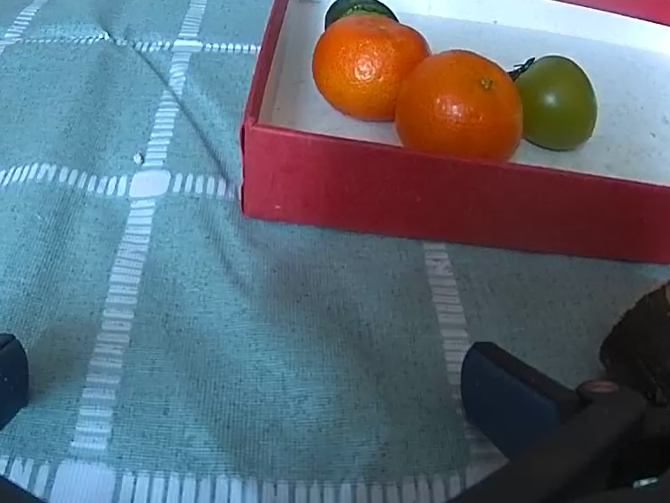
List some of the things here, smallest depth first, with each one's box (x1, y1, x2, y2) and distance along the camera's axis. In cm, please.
orange fruit: [395, 50, 522, 161], 19.2 cm
green tomato: [514, 55, 598, 150], 21.5 cm
orange fruit: [312, 13, 430, 121], 22.1 cm

